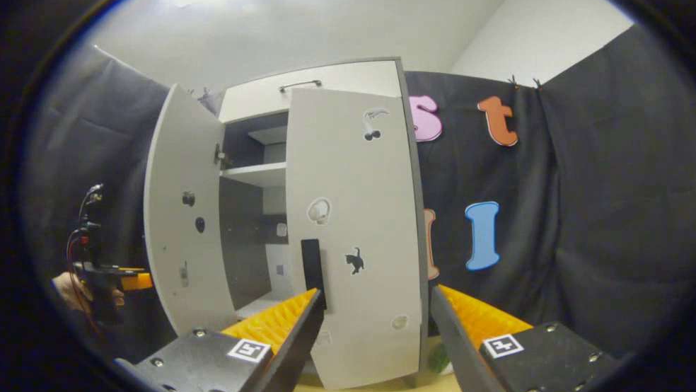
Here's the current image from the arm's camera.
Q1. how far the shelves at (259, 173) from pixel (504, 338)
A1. They're about 62.3 cm apart.

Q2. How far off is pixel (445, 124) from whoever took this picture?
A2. It's 84.0 cm away.

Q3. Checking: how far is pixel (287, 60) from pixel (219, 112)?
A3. Best guess: 199.5 cm.

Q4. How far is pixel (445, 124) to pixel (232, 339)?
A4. About 98.3 cm apart.

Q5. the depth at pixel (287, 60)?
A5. 200.3 cm.

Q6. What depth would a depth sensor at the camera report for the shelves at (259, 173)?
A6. Roughly 58.6 cm from the viewpoint.

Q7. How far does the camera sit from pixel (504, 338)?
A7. Depth: 5.9 cm.

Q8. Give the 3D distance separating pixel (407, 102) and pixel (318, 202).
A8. I'd say 34.7 cm.

